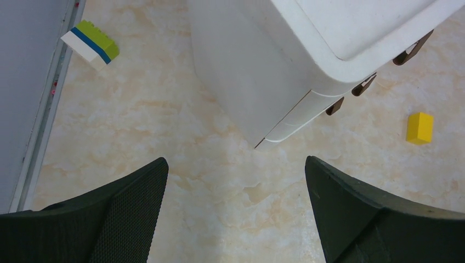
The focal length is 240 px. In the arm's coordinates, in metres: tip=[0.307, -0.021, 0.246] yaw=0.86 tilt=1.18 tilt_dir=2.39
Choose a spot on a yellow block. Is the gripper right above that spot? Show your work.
Yellow block: at (420, 120)
Where the gripper would land: (221, 188)
Error right in the image ≈ 0.340 m
Error up in the image ≈ 0.115 m
Image right, in the arm's axes = (cos(yaw), sin(yaw)) = (cos(0.86), sin(0.86)) = (0.652, 0.758)
Image up, in the arm's axes = (-sin(yaw), cos(yaw)) = (-0.758, 0.652)
Move = error right × image right + error up × image up = 0.340 × (0.652, 0.758) + 0.115 × (-0.758, 0.652) = (0.135, 0.333) m
Target = tip + move = (0.307, -0.021) + (0.135, 0.333) = (0.442, 0.312) m
Distance to move = √(0.135² + 0.333²) = 0.359 m
Lined up (within 0.02 m)? 0.359 ≥ 0.02, so no
